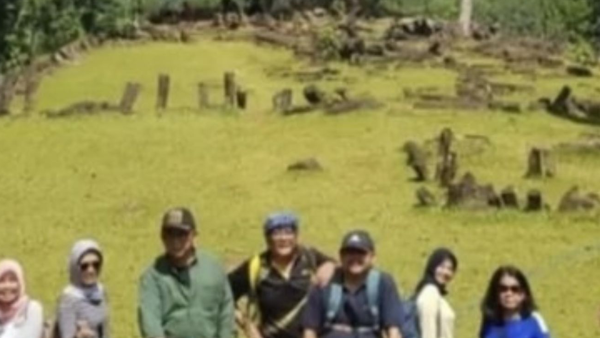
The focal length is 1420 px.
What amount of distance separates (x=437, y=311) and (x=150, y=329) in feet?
5.78

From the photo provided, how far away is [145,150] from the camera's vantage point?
22525mm

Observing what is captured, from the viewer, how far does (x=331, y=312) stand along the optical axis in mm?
7878

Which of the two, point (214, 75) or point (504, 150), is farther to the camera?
point (214, 75)

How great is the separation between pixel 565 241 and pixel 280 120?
9104 mm

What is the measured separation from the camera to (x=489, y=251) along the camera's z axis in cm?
1637

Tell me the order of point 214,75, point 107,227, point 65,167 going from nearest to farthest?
point 107,227 < point 65,167 < point 214,75

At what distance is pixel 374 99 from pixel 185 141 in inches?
192

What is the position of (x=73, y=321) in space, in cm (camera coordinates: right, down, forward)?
(-132, 89, 835)

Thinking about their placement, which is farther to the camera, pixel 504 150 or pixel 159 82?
pixel 159 82

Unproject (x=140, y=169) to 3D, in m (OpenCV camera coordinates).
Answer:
(-2.37, 0.00, 21.17)

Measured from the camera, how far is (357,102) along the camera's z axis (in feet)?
85.3

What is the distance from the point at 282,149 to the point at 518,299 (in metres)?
14.3

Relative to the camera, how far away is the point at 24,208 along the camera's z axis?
19.0 metres

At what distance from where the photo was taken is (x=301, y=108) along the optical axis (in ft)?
83.6

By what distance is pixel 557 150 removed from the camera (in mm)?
22164

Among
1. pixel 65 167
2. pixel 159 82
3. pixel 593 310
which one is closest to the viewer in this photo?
pixel 593 310

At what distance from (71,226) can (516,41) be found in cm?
2481

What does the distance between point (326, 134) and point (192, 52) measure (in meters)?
14.3

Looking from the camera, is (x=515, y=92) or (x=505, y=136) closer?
(x=505, y=136)

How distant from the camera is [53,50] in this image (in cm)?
4352

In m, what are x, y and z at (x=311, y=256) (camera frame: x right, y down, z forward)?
(0.07, 0.52, 8.38)

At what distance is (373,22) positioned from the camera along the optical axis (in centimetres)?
4490
